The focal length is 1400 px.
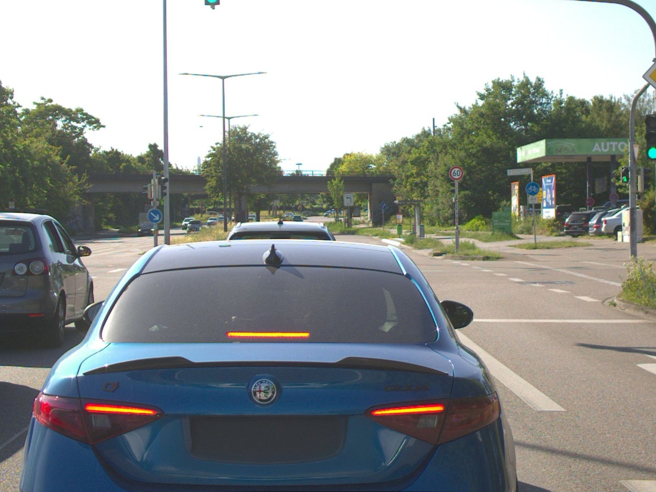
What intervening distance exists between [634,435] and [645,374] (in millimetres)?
4217

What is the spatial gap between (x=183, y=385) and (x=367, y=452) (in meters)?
0.64

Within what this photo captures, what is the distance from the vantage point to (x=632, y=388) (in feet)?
43.0

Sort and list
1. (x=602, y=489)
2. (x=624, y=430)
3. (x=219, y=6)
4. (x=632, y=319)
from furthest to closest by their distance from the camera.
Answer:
(x=219, y=6)
(x=632, y=319)
(x=624, y=430)
(x=602, y=489)

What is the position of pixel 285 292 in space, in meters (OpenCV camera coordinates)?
(-0.15, 0.17, 5.08)

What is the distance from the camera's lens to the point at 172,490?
15.1 ft

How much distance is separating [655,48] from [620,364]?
35.8ft

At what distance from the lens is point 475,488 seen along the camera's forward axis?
184 inches

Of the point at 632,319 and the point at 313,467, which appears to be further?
the point at 632,319

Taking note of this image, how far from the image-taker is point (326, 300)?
5038 millimetres

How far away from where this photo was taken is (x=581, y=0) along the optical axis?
24647mm

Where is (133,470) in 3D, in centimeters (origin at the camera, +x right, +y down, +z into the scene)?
(-64, 73, 460)

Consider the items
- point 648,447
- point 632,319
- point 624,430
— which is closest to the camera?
point 648,447

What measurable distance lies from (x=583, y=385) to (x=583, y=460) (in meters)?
4.24

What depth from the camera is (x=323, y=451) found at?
15.0ft

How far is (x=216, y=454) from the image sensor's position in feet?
15.1

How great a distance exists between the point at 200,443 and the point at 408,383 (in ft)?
2.28

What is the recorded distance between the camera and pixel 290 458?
4.59 metres

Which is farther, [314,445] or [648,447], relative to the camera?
[648,447]

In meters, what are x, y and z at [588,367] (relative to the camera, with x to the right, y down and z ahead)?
(2.75, 1.28, 14.88)

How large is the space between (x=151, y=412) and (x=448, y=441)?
990mm

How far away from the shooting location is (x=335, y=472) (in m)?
4.63

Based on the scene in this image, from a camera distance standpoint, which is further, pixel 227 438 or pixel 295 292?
pixel 295 292
